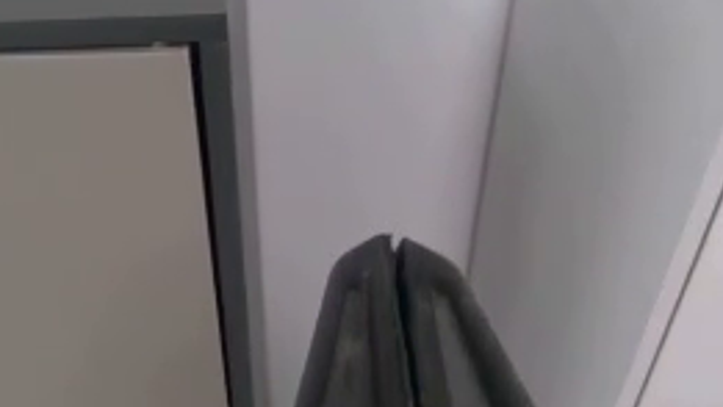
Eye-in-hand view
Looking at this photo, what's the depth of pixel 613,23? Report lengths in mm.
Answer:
397 millimetres
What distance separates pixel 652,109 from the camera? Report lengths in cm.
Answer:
35.8 centimetres
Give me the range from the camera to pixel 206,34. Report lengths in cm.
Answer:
28.0 centimetres
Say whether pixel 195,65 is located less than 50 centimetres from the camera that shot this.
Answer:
yes
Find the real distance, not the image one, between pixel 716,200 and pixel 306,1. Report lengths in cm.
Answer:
29.2 centimetres
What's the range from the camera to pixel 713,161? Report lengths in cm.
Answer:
31.3 centimetres
